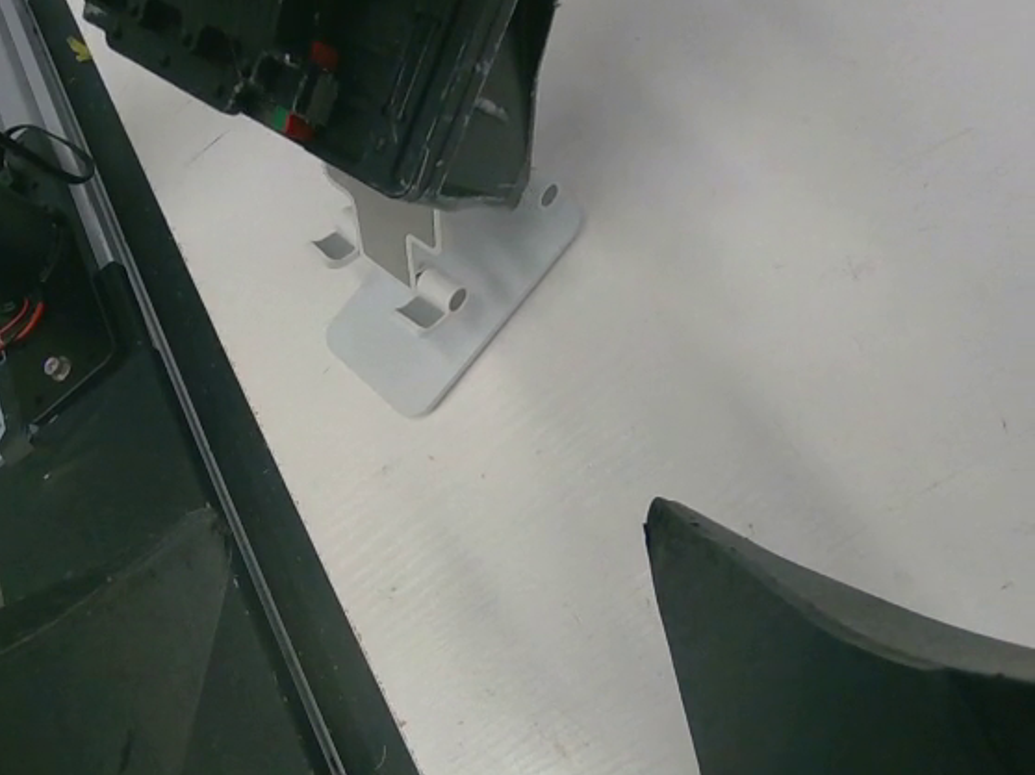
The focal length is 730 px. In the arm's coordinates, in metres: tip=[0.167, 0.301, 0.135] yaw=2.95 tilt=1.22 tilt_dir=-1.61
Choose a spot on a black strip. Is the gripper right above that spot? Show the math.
Black strip: at (381, 770)
Going straight down, the gripper lands at: (575, 581)
Gap right in the image ~ -0.077 m
Gap up in the image ~ -0.065 m
Image right, in the arm's axes = (cos(yaw), sin(yaw)) = (cos(2.95), sin(2.95)) = (-0.982, 0.190)
Image up, in the arm's axes = (-sin(yaw), cos(yaw)) = (-0.190, -0.982)
Move = gap right * image right + gap up * image up = -0.077 * (-0.982, 0.190) + (-0.065) * (-0.190, -0.982) = (0.088, 0.049) m
New position = tip + move = (0.167, 0.301) + (0.088, 0.049) = (0.255, 0.350) m
Distance to move = sqrt(0.088**2 + 0.049**2) = 0.101 m
Lined up (within 0.02 m)? 0.101 >= 0.02, so no
